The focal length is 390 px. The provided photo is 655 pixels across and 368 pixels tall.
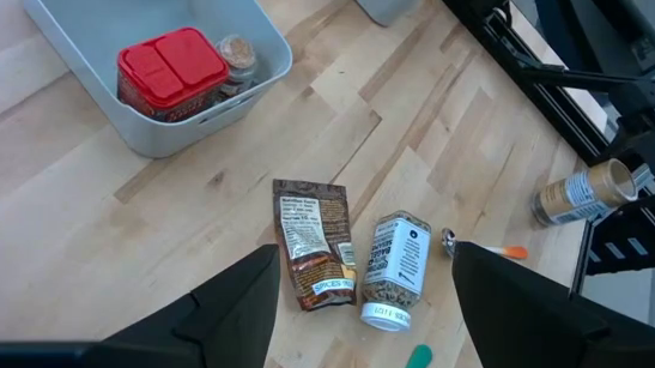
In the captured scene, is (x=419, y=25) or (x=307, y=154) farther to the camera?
(x=419, y=25)

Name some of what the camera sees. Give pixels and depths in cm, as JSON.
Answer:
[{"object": "jar", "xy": [581, 192], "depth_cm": 48.7}]

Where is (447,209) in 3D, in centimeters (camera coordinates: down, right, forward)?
(3.0, 14.5, 46.6)

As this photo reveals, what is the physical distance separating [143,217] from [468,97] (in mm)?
460

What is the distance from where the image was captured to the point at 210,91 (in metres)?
0.283

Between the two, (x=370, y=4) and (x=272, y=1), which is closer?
(x=272, y=1)

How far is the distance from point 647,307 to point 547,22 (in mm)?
1626

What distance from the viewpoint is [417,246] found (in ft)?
1.215

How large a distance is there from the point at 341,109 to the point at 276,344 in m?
0.254

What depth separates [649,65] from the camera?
59.91 inches

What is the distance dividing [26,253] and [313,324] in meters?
0.220

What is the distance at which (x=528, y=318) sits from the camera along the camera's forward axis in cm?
7.2

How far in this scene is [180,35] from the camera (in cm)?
27.5

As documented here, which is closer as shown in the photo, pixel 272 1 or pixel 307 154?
pixel 307 154

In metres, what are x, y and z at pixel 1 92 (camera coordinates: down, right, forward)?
(-0.067, -0.240, 0.287)

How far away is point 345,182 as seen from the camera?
16.06 inches

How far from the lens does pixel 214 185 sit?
34.1cm

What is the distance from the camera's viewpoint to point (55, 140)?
0.294 meters
